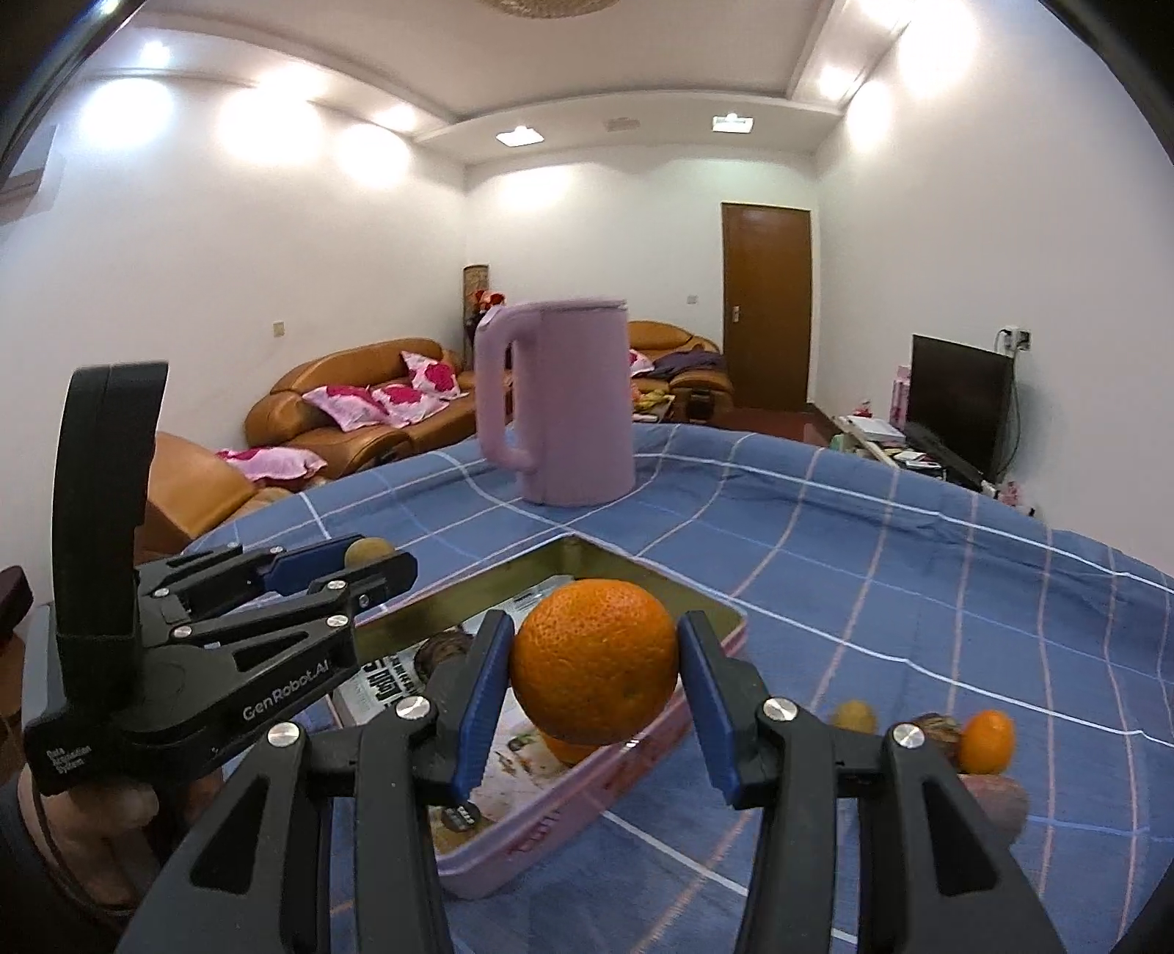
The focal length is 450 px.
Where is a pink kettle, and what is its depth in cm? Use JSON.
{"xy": [572, 455], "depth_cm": 46.1}
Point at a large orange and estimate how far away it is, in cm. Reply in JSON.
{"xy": [593, 660], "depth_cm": 10.1}
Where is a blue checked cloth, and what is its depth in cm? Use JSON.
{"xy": [910, 594], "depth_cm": 29.5}
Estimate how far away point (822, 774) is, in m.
0.055
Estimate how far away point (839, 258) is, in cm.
295.1
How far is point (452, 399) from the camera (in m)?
2.999
